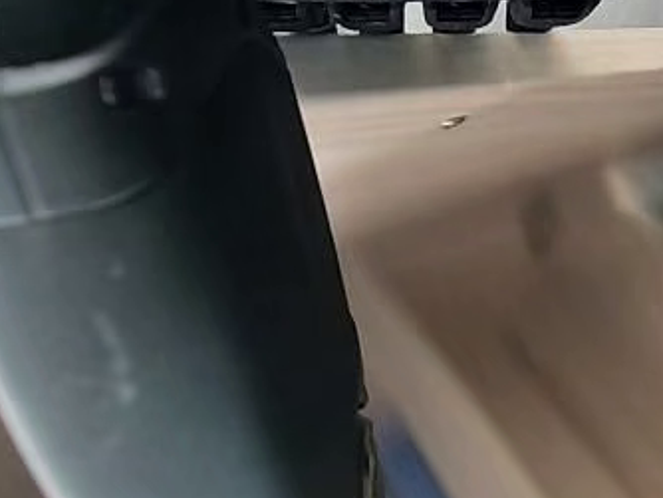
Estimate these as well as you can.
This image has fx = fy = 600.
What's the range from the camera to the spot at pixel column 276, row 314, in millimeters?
64
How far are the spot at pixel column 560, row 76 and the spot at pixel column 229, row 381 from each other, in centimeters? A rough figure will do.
12
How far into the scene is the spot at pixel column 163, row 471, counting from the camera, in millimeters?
65
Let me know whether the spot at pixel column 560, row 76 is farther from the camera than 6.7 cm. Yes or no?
yes
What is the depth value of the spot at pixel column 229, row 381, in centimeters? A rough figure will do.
6
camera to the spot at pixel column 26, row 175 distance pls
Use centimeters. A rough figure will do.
5
